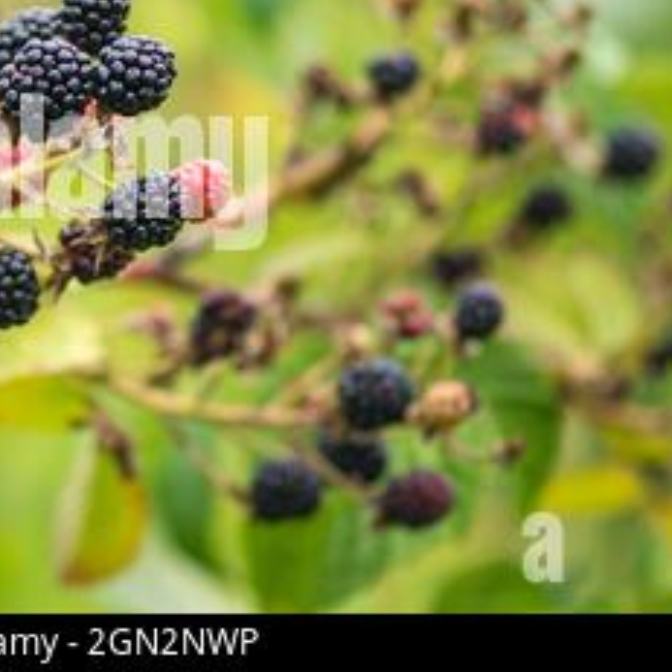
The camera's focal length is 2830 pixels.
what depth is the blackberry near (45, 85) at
About 21.1 inches
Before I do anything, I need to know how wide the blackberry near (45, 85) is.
About 0.7 inches
